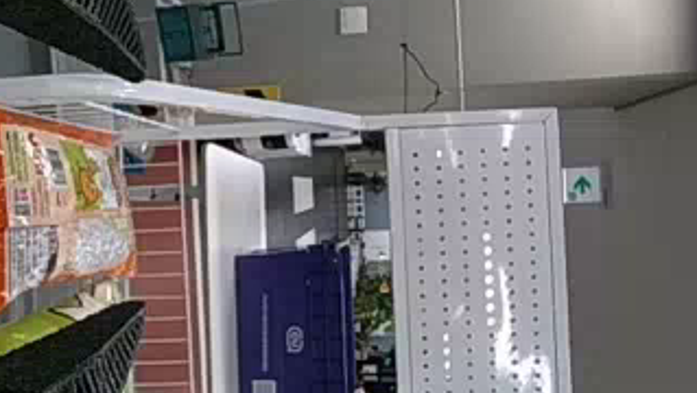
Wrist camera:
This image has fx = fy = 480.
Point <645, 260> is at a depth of 264 centimeters.
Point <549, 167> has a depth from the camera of 55 centimeters.
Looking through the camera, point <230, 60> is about 228 centimeters away.
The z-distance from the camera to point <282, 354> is 139 centimeters.
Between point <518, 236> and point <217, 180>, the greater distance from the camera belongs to point <217, 180>.
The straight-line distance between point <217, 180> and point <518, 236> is 99 centimeters.
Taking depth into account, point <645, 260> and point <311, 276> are 215 centimeters apart.
